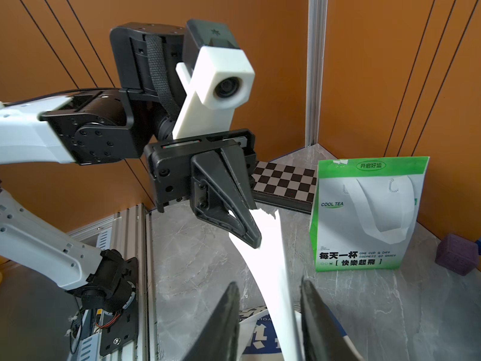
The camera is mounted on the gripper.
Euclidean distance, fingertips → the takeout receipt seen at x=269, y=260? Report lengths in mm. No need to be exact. ~39 millimetres
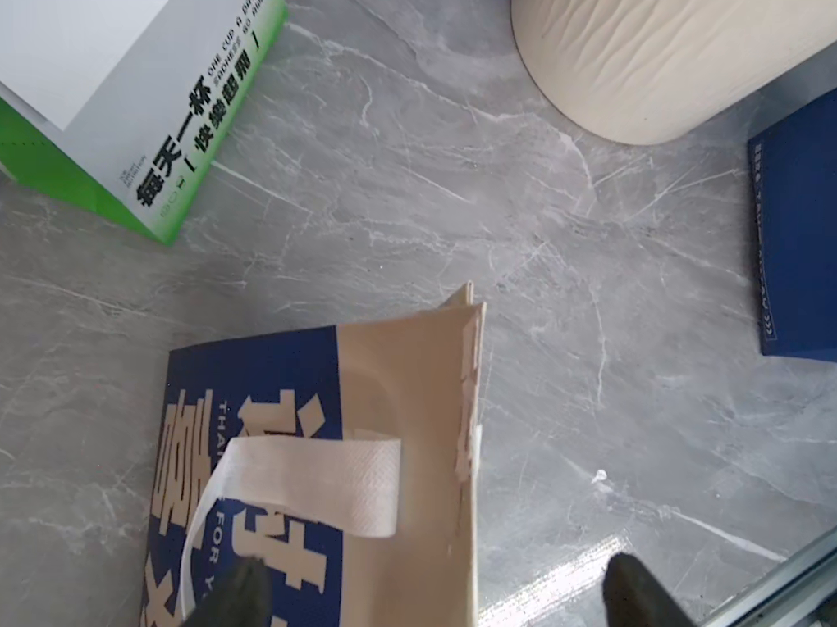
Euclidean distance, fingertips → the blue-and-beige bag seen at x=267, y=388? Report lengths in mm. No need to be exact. ~156 millimetres
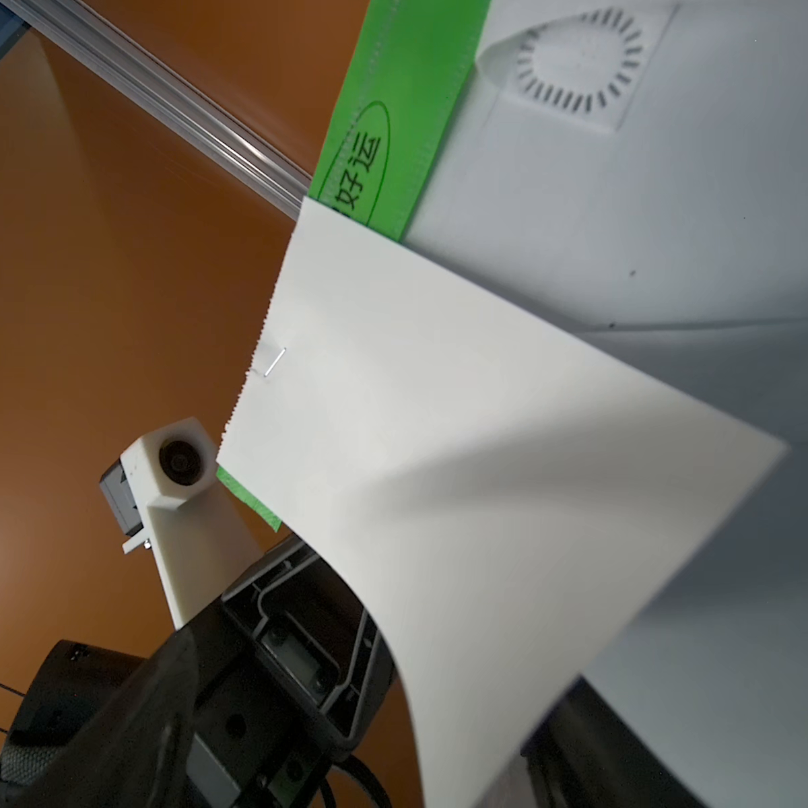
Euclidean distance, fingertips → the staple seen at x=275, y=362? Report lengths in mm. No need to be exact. ~80 millimetres
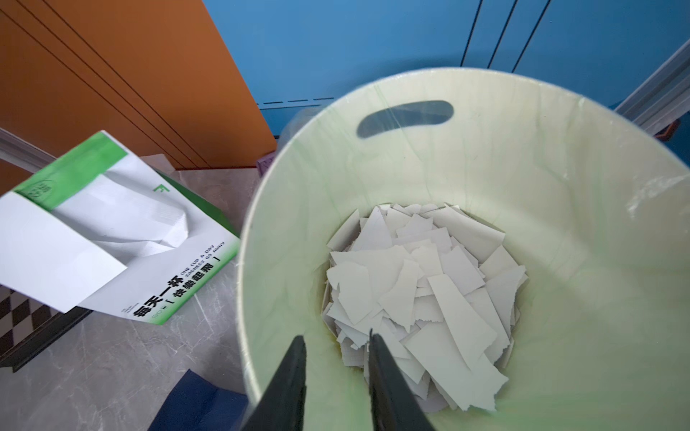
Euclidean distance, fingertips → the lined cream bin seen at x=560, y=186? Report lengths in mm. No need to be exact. ~222 millimetres
